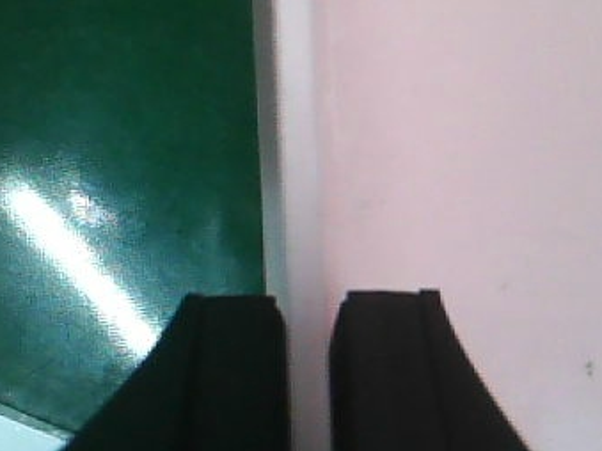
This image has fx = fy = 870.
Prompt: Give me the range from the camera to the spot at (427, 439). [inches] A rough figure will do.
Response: 3

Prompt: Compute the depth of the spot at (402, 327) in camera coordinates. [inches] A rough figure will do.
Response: 4

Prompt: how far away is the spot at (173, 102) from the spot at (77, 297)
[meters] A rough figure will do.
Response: 0.08

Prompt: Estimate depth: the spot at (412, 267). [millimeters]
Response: 205

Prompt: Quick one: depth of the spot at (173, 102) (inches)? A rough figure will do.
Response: 14

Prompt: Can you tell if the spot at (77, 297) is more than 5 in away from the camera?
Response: Yep.

